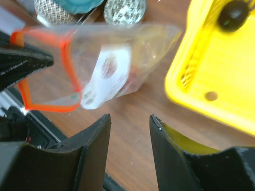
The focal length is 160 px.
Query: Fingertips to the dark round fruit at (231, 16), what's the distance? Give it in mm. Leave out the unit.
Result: 355
